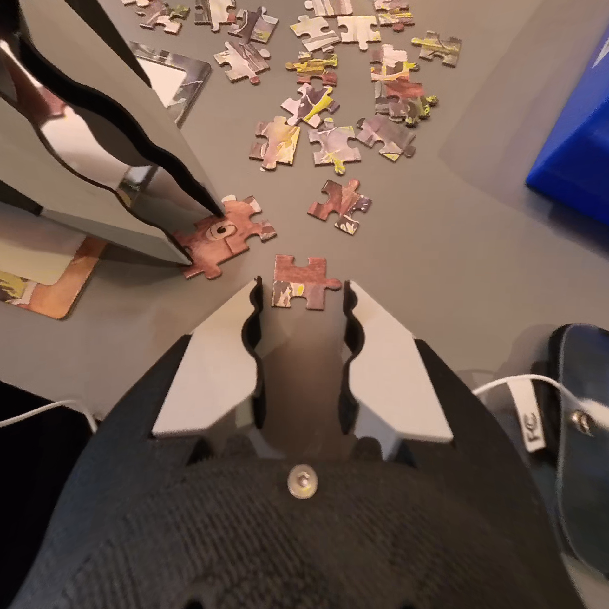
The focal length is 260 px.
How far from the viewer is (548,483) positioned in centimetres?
12.8

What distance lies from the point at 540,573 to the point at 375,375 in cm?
4.5

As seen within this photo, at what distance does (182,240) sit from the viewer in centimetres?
16.0

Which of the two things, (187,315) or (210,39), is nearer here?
(187,315)

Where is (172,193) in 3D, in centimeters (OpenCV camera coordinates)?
(-8.8, -7.4, 17.0)

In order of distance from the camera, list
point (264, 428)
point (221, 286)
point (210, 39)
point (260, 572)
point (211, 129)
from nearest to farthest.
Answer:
point (260, 572), point (264, 428), point (221, 286), point (211, 129), point (210, 39)

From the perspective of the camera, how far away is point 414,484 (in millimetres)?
49

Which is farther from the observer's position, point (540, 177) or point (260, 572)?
point (540, 177)

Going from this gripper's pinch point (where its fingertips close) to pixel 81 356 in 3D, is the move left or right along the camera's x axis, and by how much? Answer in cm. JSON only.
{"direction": "left", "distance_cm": 12.3}

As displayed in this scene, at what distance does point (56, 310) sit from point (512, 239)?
0.28m

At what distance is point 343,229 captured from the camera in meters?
0.17

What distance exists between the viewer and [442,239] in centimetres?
16.8

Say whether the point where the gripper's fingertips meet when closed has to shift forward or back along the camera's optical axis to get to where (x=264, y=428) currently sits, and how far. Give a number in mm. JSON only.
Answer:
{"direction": "back", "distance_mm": 18}

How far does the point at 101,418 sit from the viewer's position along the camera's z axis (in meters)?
0.13

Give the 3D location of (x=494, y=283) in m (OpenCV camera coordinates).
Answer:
(0.120, -0.013, 0.161)

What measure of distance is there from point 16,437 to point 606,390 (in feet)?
1.02

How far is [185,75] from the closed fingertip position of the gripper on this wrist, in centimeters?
19.2

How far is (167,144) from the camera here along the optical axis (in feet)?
0.42

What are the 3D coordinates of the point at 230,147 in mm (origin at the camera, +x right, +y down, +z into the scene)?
(-53, -112, 183)

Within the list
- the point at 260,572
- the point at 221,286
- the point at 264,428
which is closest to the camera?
the point at 260,572

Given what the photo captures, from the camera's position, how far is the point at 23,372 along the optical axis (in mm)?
137

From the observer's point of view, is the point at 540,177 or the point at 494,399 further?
the point at 540,177

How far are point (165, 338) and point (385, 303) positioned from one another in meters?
0.13

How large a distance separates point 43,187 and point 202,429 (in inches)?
4.51

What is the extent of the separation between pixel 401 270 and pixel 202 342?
12.6 centimetres

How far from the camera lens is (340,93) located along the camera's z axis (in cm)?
20.1

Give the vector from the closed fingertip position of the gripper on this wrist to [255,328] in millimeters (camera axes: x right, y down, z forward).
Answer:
(-20, 24, -48)
